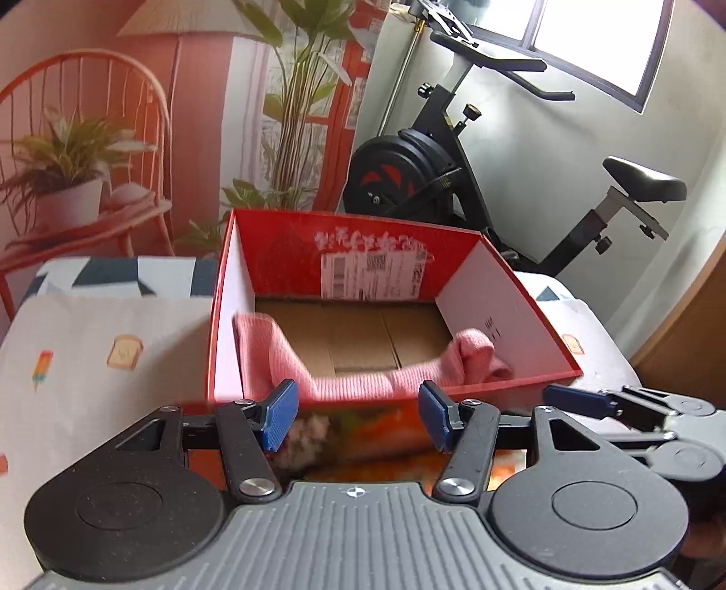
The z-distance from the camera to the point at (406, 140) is 1.020m.
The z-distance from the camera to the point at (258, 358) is 0.266m.
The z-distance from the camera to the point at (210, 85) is 0.501m.
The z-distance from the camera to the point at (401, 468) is 0.253m.
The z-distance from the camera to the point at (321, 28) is 0.549m.
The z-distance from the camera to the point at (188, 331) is 0.355m.
